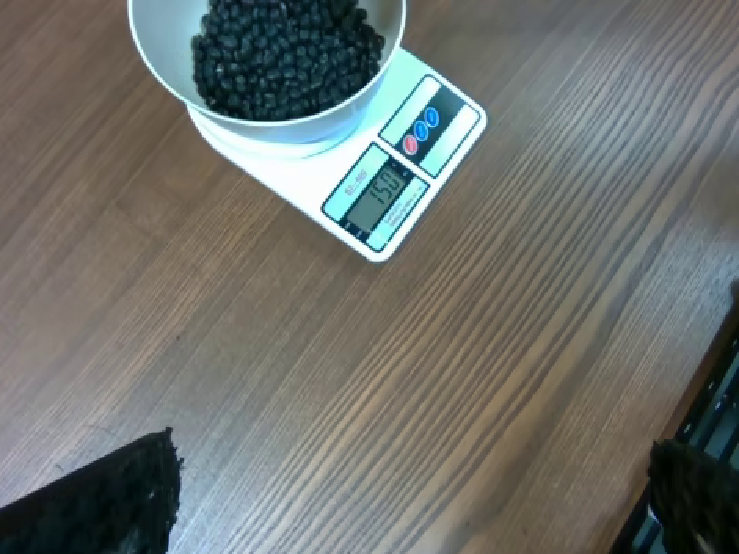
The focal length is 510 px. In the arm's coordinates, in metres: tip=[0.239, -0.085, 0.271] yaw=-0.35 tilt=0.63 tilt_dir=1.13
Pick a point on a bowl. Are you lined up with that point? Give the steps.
Bowl: at (165, 52)
Where the gripper would land if it went straight down: (400, 393)
Gap right in the picture: about -0.154 m
Gap up in the picture: about 0.216 m
Picture right, in the arm's axes = (cos(yaw), sin(yaw)) = (cos(-0.35), sin(-0.35)) = (0.939, -0.343)
Picture up, in the arm's axes = (-sin(yaw), cos(yaw)) = (0.343, 0.939)
Move = gap right * picture right + gap up * picture up = -0.154 * (0.939, -0.343) + 0.216 * (0.343, 0.939) = (-0.071, 0.256) m
New position = tip + move = (0.239, -0.085) + (-0.071, 0.256) = (0.168, 0.171) m
Distance to move = sqrt((-0.071)^2 + 0.256^2) = 0.266 m
Lined up (within 0.02 m)? 0.266 >= 0.02, so no
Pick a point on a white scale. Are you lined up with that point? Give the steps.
White scale: at (364, 187)
Where the gripper would land if it went straight down: (400, 393)
Gap right in the picture: about -0.029 m
Gap up in the picture: about 0.151 m
Picture right, in the arm's axes = (cos(yaw), sin(yaw)) = (cos(-0.35), sin(-0.35)) = (0.939, -0.343)
Picture up, in the arm's axes = (-sin(yaw), cos(yaw)) = (0.343, 0.939)
Move = gap right * picture right + gap up * picture up = -0.029 * (0.939, -0.343) + 0.151 * (0.343, 0.939) = (0.025, 0.152) m
New position = tip + move = (0.239, -0.085) + (0.025, 0.152) = (0.264, 0.067) m
Distance to move = sqrt(0.025^2 + 0.152^2) = 0.154 m
Lined up (within 0.02 m)? 0.154 >= 0.02, so no
